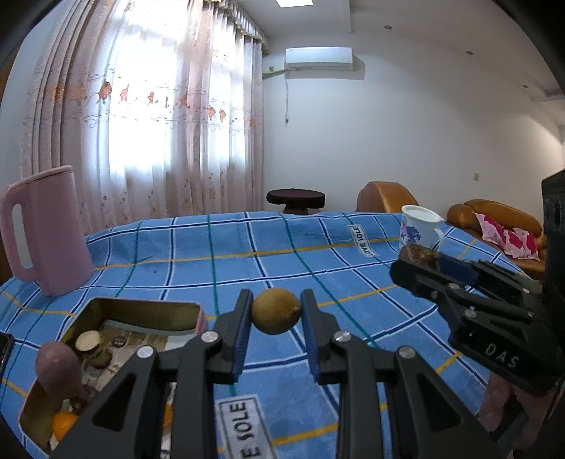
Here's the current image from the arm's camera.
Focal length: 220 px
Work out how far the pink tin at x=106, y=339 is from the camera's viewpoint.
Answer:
6.8 inches
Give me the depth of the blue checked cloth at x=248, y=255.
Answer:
15.6 inches
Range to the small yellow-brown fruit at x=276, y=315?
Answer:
4.0 inches
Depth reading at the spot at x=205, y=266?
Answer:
14.2 inches
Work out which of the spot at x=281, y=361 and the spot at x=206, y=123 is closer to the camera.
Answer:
The spot at x=281, y=361
